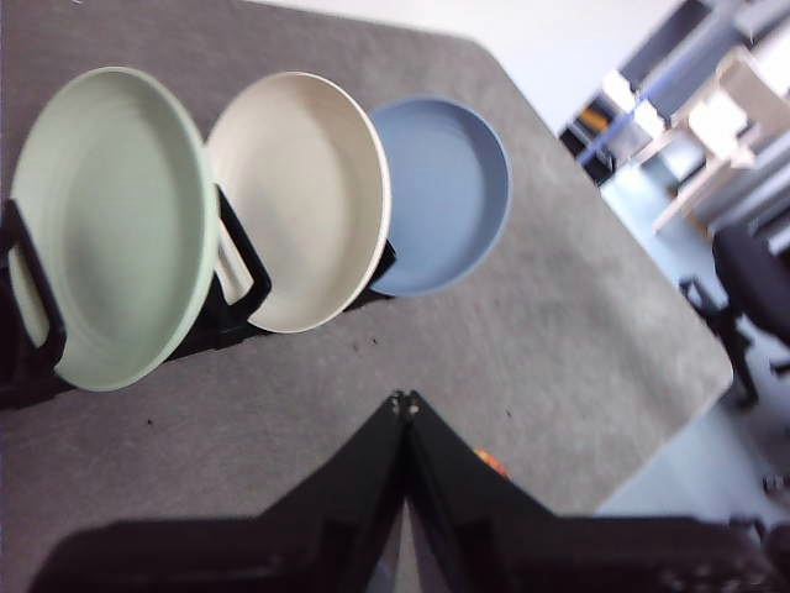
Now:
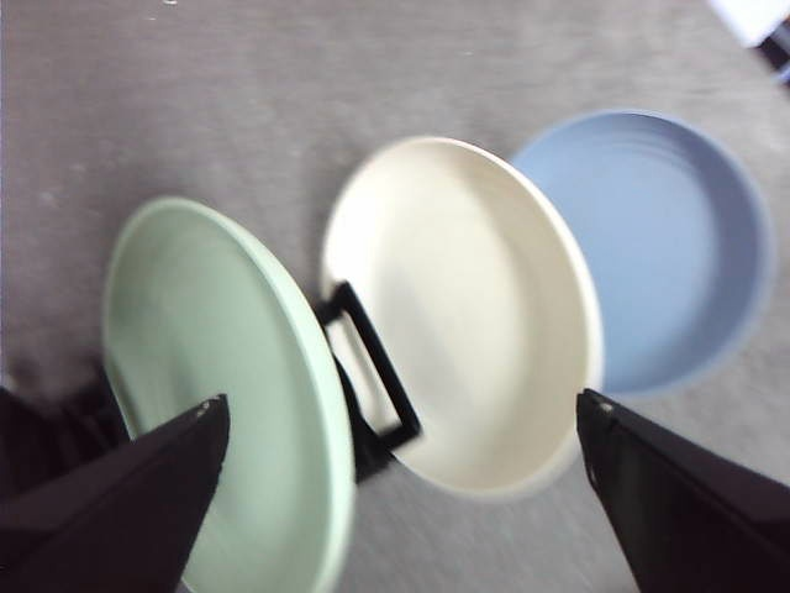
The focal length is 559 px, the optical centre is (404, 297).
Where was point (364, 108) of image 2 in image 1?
[235, 100]
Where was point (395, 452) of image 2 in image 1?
[250, 316]
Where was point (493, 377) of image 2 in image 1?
[324, 248]
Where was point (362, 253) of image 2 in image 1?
[229, 172]
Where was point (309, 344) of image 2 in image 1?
[192, 143]
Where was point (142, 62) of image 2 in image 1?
[48, 37]
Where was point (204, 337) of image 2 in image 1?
[104, 187]
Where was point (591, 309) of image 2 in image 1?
[381, 169]
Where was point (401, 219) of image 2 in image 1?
[261, 144]
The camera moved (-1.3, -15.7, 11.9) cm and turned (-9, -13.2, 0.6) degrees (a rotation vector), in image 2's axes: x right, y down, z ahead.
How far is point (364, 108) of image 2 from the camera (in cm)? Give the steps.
Same point in image 1: (235, 100)
Lens distortion: small
Corrected for the turn = (235, 100) rotated by (9, 13.2, -0.6) degrees = (359, 7)
Shift in y = 7 - 108 = -101 px
Pixels from centre = 7 - 297 = -290 px
Depth = (focal length * move down - pixels from centre * move ahead) / shift = (559 * (-15.7) - (-290) * 11.9) / (-101) = (-8776.3 - (-3451)) / (-101) = -5325.3 / (-101) = 52.7 cm
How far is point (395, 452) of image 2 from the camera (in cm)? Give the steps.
Same point in image 1: (250, 316)
Lens distortion: small
Corrected for the turn = (250, 316) rotated by (9, 13.2, -0.6) degrees = (382, 229)
Shift in y = 229 - 452 = -223 px
Pixels from centre = 229 - 297 = -68 px
Depth = (focal length * move down - pixels from centre * move ahead) / shift = (559 * (-15.7) - (-68) * 11.9) / (-223) = (-8776.3 - (-809.2)) / (-223) = -7967.1 / (-223) = 35.7 cm
